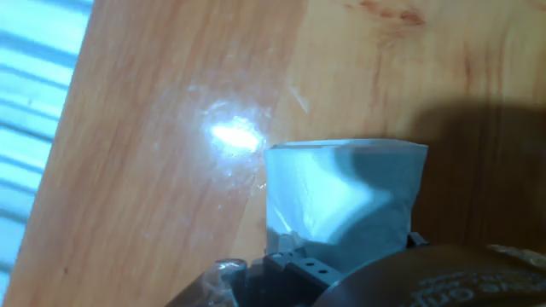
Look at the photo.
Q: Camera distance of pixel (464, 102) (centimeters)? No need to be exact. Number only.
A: 31
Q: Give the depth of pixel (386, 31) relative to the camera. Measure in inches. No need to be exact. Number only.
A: 12
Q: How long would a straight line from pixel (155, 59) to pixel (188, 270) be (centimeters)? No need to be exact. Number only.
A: 17
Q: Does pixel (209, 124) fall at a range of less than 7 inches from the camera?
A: nope
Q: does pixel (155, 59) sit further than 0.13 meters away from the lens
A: yep
